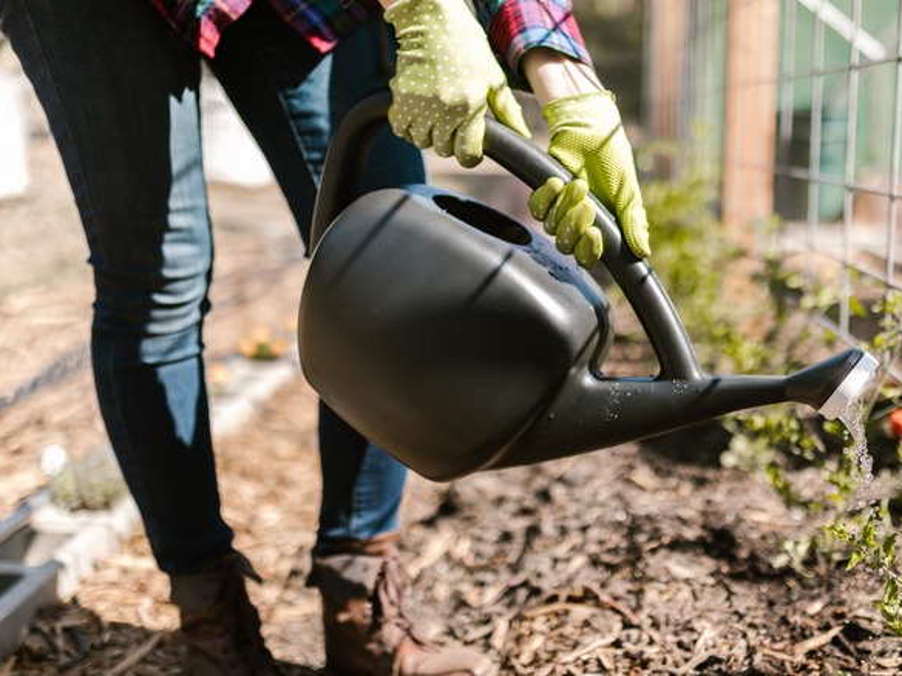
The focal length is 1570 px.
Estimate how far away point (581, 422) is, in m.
1.59
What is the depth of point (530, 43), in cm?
164.9
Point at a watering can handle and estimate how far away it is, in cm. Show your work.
Position in the image: (533, 176)
Opposite edges: (339, 130), (700, 371)
Span in pixels = sqrt((700 - 339)^2 + (371 - 130)^2) = 434 px
Actual span ≈ 43.9 cm
Depth = focal length * actual span / span in pixels = 1570 * 43.9 / 434 = 158.8 cm
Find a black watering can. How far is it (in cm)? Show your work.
Position in the image: (498, 324)
Opposite edges: (312, 264), (831, 417)
Span in pixels = sqrt((831 - 312)^2 + (417 - 264)^2) = 541 px
Actual span ≈ 54.0 cm
Depth = focal length * actual span / span in pixels = 1570 * 54.0 / 541 = 156.7 cm
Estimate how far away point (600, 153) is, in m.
1.61
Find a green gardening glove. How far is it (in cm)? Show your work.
Position in the image: (593, 172)
Opposite edges: (583, 94), (598, 260)
Span in pixels = sqrt((598 - 583)^2 + (260 - 94)^2) = 167 px
Actual span ≈ 17.0 cm
Depth = focal length * actual span / span in pixels = 1570 * 17.0 / 167 = 159.8 cm
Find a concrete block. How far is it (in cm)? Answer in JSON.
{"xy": [61, 551], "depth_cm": 230.7}
